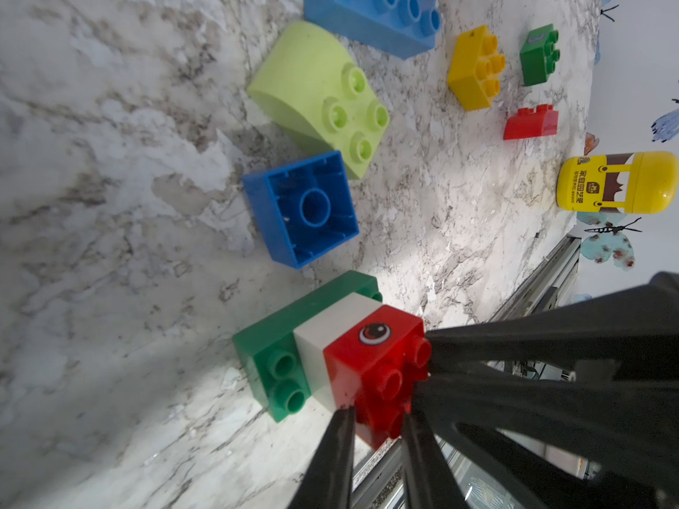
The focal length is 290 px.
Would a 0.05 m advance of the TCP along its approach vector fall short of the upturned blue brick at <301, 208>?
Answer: No
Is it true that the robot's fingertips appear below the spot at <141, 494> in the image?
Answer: No
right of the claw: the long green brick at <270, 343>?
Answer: No
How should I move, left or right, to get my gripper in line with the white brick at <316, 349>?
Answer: Left
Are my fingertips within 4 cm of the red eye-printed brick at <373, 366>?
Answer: Yes
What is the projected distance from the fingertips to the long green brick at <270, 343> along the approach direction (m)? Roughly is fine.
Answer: 0.02 m
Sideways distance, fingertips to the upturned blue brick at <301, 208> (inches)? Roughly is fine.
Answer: Left 1 in
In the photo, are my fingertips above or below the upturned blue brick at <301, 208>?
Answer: Below
